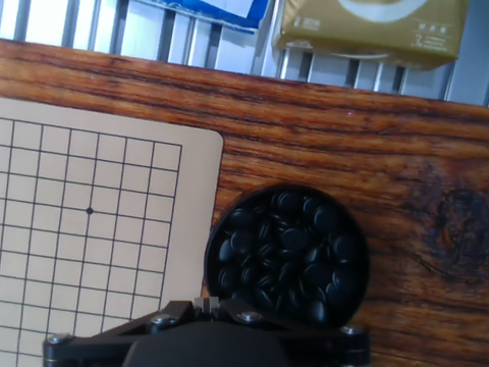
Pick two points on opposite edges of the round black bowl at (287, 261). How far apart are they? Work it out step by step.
True span: about 12.5 cm
Edge pixels: (215, 228), (369, 273)
Apparent span = sqrt((369 - 215)^2 + (273 - 228)^2) = 160 px
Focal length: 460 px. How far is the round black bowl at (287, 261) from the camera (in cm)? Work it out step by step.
Depth = focal length * true span / apparent span = 460 * 12.5 / 160 = 35.9 cm
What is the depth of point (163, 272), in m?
0.402
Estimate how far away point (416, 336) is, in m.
0.410
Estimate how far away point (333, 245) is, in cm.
36.3
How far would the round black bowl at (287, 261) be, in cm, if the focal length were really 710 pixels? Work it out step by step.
Depth = focal length * true span / apparent span = 710 * 12.5 / 160 = 55.5 cm
